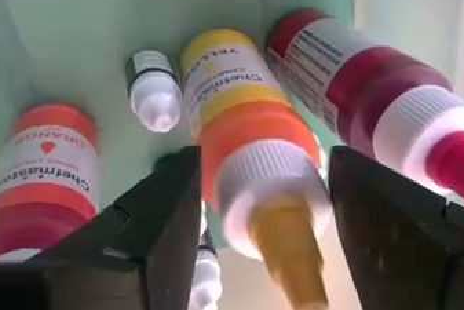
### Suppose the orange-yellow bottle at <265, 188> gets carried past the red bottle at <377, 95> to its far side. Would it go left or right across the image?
right

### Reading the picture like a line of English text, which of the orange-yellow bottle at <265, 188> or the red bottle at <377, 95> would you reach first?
the orange-yellow bottle

